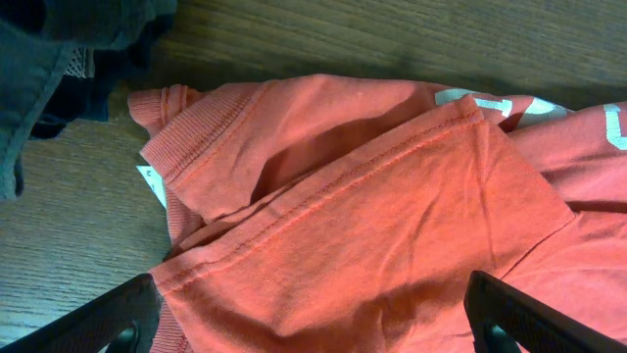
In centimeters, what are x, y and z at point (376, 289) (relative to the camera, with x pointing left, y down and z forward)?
(-3.4, 6.1, 17.1)

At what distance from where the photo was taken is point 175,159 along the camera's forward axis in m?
0.14

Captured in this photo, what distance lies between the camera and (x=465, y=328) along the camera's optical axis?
0.19m

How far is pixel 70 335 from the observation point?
2.45 inches

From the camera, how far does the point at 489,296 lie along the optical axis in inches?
3.28

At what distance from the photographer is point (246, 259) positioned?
6.10 inches

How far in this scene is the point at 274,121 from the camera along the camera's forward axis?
0.15m

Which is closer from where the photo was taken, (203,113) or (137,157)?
(203,113)

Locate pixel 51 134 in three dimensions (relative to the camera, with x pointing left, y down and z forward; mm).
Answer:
(119, -19, 143)

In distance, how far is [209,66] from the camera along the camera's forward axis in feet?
0.54

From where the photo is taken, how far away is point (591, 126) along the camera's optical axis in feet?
0.58

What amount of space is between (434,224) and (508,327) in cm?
9.6

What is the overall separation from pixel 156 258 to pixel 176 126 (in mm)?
79

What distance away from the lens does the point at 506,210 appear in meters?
0.17

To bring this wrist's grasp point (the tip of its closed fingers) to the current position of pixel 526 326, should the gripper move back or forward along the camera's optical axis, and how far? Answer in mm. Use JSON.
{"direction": "back", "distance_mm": 26}

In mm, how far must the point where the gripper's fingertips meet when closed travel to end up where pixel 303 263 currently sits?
65

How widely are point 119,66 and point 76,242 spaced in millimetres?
96

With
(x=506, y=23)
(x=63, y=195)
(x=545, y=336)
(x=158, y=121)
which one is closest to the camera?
(x=545, y=336)

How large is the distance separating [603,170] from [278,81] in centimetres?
19.6

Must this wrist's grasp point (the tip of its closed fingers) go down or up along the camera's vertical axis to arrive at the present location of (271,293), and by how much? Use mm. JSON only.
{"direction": "down", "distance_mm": 25}

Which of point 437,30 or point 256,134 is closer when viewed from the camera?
point 256,134

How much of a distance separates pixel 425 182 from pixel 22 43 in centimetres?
17.0

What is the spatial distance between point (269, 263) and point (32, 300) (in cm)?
12.8

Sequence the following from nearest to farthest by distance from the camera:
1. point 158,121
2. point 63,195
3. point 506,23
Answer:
point 158,121, point 63,195, point 506,23

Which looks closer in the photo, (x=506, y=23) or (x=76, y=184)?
(x=76, y=184)

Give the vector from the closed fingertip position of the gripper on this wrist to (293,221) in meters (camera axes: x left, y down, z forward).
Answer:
(0.009, -0.012, 0.061)

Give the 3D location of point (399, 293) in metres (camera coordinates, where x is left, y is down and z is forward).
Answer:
(-0.047, 0.064, 0.174)
